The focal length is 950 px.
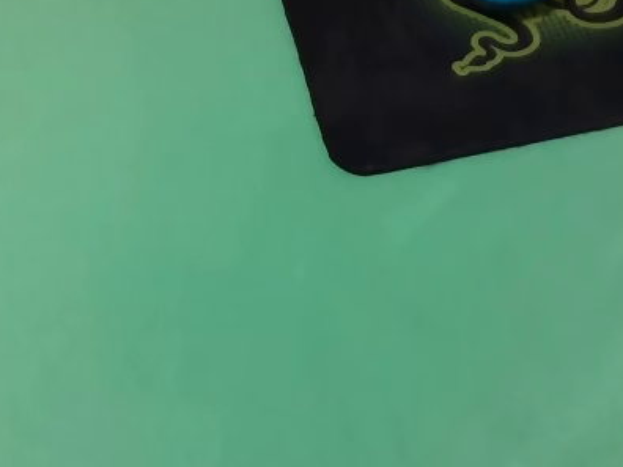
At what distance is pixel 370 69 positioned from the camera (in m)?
0.488

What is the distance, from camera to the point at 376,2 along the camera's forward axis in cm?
51.6

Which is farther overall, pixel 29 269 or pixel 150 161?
pixel 150 161

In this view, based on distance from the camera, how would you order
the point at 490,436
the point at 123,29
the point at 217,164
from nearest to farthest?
the point at 490,436, the point at 217,164, the point at 123,29

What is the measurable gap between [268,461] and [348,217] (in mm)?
123

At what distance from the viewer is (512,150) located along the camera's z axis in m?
0.460

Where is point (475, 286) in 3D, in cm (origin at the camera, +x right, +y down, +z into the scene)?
(7.1, 2.3, 41.5)

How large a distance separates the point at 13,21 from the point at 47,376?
0.215 meters

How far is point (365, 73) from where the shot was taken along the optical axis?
1.598 feet

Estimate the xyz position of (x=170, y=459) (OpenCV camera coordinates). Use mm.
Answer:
(-54, 87, 365)

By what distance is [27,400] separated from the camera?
1.243 ft

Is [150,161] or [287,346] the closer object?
[287,346]

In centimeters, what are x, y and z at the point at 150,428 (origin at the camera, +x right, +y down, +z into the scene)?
(-6.3, 7.7, 37.2)

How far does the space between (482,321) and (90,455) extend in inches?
6.67

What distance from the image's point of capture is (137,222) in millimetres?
432

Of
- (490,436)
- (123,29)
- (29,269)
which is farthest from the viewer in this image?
(123,29)

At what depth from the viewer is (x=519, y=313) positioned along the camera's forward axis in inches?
16.01

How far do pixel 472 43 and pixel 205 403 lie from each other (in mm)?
239

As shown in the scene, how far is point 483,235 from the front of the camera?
1.413ft

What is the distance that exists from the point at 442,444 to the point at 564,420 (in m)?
0.050

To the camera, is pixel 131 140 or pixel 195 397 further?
pixel 131 140

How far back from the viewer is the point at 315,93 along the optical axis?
479 millimetres

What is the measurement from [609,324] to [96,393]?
21.5 cm
